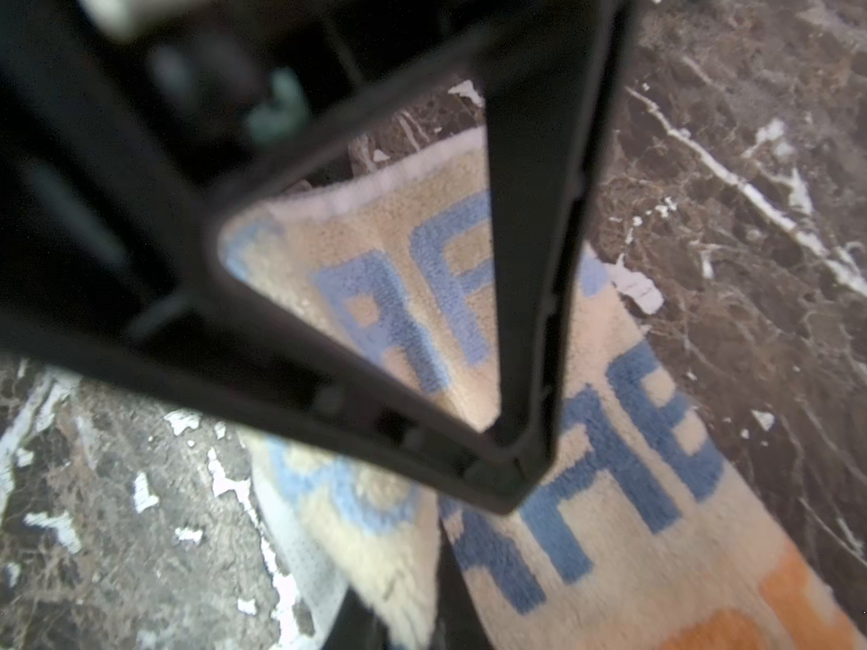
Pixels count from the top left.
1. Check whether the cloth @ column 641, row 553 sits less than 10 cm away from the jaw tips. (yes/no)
yes
